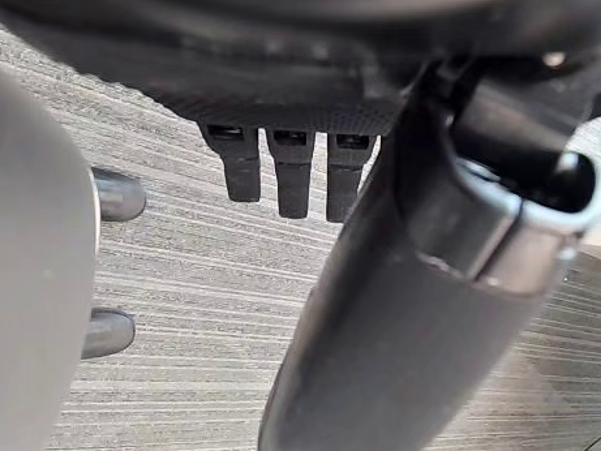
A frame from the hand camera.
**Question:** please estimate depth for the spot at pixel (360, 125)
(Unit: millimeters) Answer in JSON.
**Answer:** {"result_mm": 79}

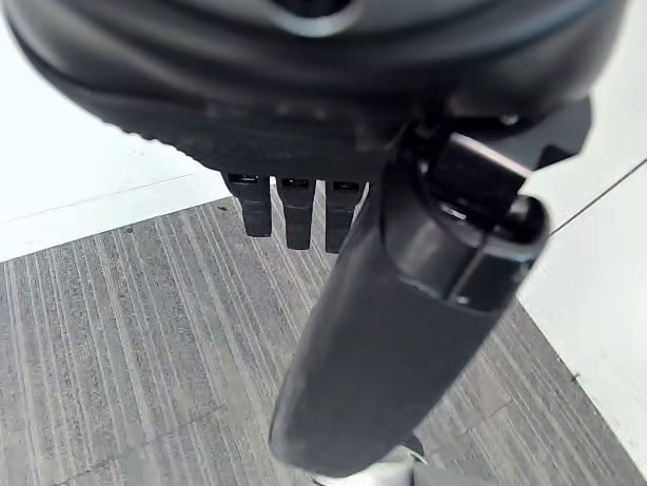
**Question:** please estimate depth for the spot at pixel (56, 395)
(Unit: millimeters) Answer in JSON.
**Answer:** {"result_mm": 560}

